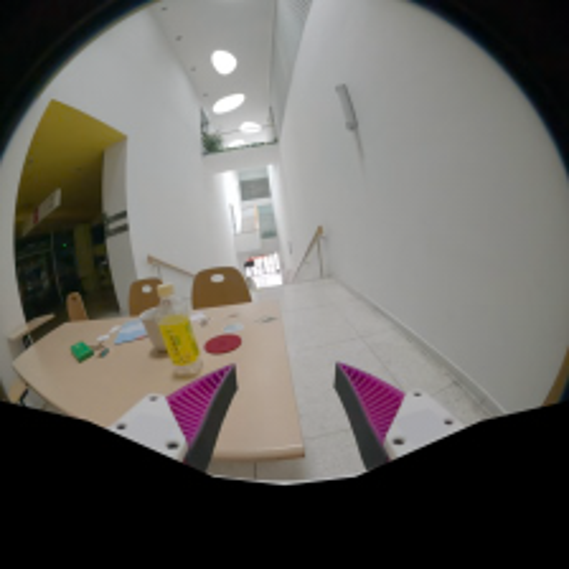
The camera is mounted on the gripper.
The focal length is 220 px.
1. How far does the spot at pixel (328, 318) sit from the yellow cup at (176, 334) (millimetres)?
around 2214 mm
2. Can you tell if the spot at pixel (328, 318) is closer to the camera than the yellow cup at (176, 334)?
nope
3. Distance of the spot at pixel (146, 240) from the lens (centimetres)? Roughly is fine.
around 327 cm
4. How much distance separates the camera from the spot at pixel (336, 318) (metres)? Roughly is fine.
around 2.41 m
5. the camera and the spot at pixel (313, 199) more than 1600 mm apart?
yep
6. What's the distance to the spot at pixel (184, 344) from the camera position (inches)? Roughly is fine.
around 14 in
